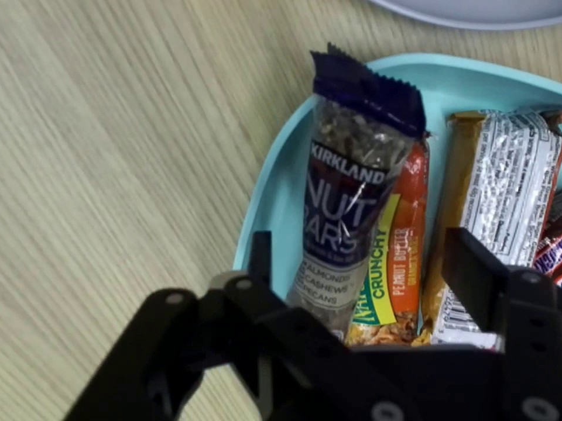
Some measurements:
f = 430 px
What is the depth value of the spot at pixel x=435, y=20 in meters?
Answer: The distance between the lens and the spot at pixel x=435, y=20 is 0.165 metres.
What is the depth value of the spot at pixel x=71, y=359 in meters?
Answer: The distance between the lens and the spot at pixel x=71, y=359 is 0.234 metres.
What is the depth value of the spot at pixel x=216, y=91 in meters?
Answer: The distance between the lens and the spot at pixel x=216, y=91 is 0.184 metres.
